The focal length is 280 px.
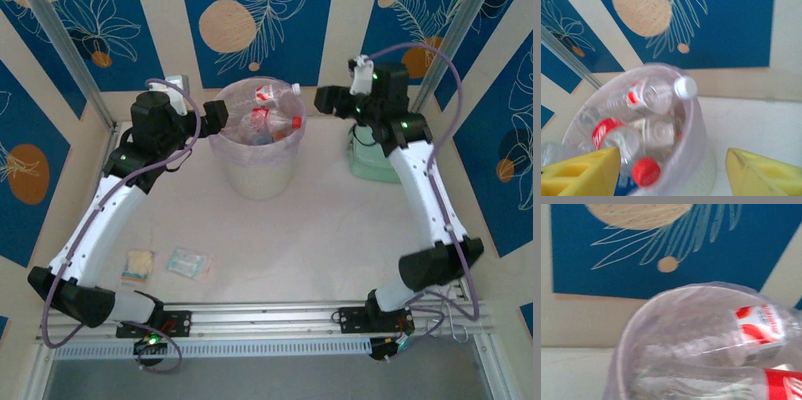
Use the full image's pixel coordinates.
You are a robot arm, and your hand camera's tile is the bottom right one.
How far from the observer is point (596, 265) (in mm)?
490

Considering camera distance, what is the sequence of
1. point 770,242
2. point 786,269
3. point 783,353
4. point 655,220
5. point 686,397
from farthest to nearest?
point 786,269 > point 770,242 > point 655,220 > point 783,353 > point 686,397

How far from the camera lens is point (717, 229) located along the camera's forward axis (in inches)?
18.97

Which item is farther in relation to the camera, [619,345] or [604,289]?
[604,289]

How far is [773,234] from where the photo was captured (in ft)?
1.667

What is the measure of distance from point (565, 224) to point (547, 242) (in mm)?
44

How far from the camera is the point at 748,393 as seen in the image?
21.7 centimetres

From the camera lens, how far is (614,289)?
0.530 metres

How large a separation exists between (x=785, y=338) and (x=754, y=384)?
0.091 metres

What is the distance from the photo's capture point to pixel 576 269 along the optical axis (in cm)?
48.8

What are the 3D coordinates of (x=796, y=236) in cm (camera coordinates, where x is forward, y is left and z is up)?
(51.9, -24.3, 12.7)

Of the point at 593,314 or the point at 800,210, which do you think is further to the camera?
the point at 593,314

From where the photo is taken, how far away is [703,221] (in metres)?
0.467

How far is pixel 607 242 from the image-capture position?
0.465 meters

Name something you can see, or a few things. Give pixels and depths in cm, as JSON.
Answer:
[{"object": "white-capped bottle", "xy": [768, 326], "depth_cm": 28.2}]

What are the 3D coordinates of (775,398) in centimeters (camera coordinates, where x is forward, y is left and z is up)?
(20.8, -8.4, -7.8)

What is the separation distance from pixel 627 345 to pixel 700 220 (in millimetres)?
286

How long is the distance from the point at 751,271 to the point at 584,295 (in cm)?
32.7
